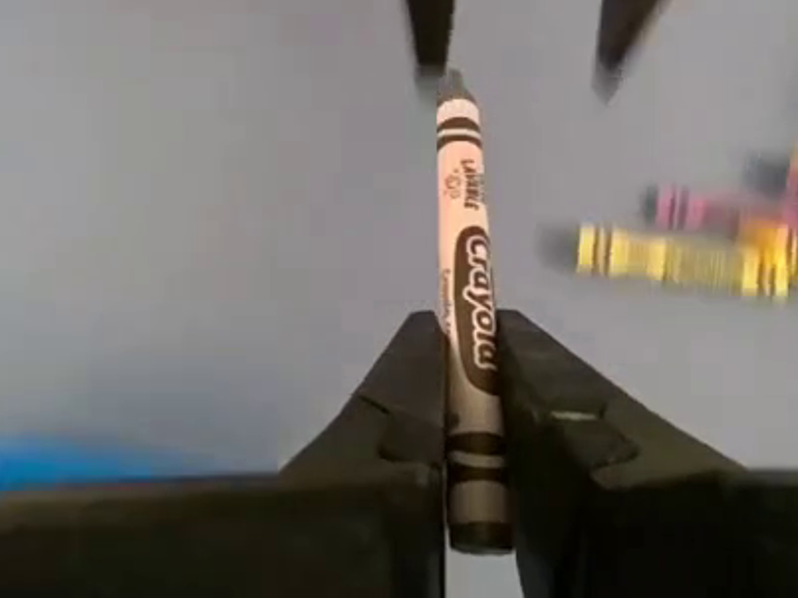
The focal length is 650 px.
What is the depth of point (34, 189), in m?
0.250
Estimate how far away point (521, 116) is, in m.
0.245
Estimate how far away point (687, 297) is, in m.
0.239
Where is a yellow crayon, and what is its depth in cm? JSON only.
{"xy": [725, 267], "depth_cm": 23.5}
